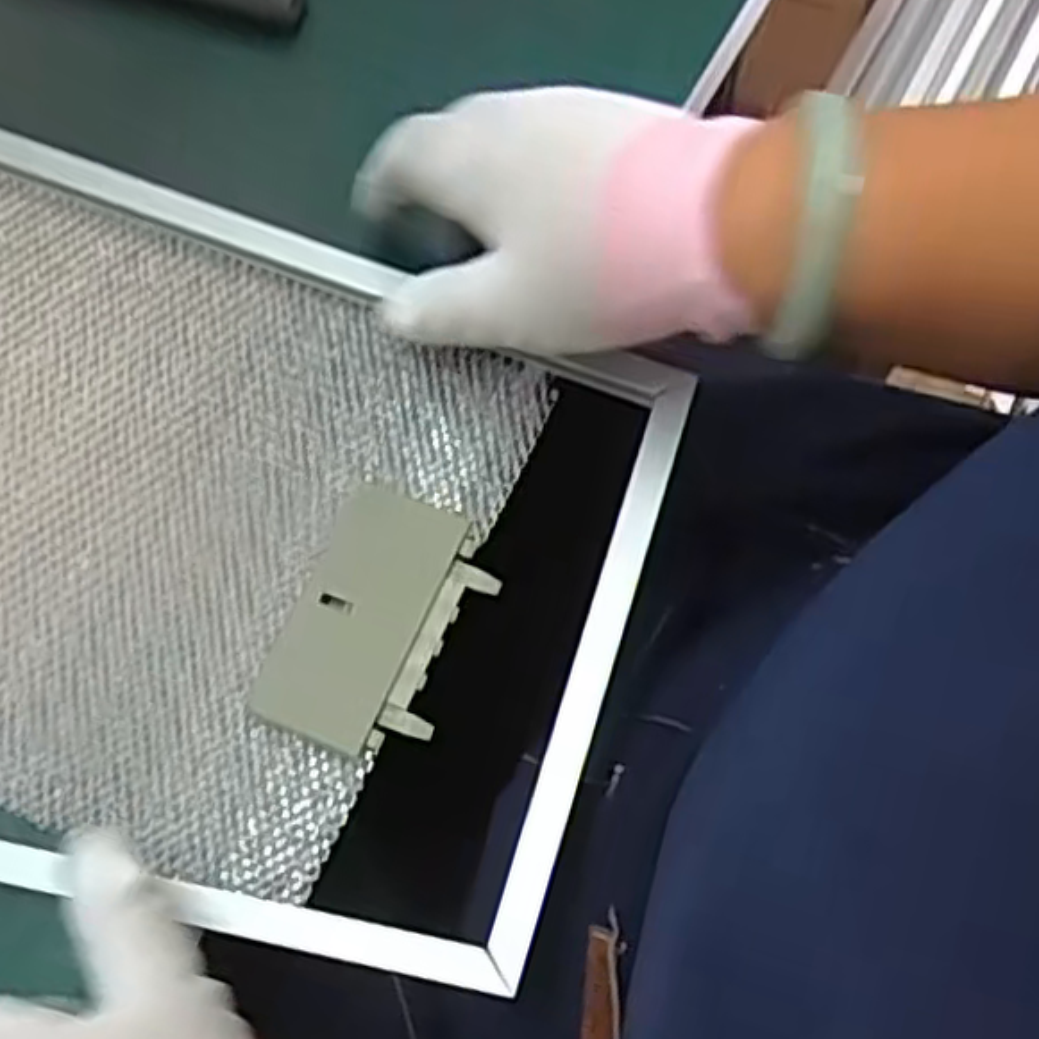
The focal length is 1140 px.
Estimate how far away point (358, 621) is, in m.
0.358
